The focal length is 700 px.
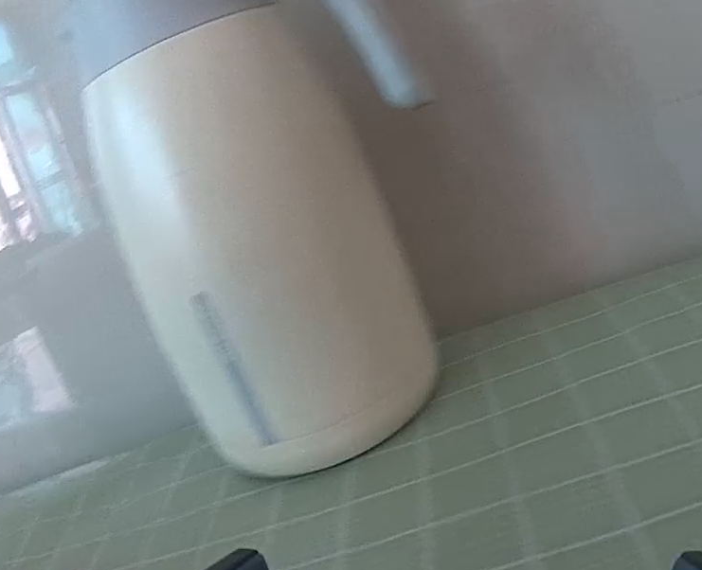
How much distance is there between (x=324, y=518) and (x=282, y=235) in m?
0.120

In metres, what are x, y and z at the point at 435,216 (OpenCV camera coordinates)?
(0.049, -0.041, 0.416)

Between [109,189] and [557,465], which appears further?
[109,189]

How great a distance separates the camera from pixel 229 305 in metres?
0.300

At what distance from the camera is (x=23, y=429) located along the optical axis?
19.39 inches

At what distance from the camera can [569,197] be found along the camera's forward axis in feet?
1.325

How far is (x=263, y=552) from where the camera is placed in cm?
28.3

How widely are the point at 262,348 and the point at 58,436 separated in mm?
274

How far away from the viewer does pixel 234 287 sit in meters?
0.298

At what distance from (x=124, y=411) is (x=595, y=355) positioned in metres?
0.322

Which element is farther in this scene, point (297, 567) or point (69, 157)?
point (69, 157)

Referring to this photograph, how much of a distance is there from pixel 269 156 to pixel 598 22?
213mm

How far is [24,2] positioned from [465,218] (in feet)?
1.049

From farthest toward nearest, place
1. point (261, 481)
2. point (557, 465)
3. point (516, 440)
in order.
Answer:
point (261, 481), point (516, 440), point (557, 465)

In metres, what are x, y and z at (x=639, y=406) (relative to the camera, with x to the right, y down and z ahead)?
(0.118, 0.049, 0.271)

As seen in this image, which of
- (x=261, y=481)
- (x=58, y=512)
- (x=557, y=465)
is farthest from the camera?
(x=58, y=512)

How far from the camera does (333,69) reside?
393 millimetres

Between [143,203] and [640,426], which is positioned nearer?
[640,426]

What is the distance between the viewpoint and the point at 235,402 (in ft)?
1.034

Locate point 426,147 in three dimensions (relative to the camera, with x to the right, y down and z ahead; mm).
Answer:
(42, -80, 404)

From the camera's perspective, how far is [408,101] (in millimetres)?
290

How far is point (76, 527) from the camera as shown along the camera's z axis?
1.219ft

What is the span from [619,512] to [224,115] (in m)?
0.218
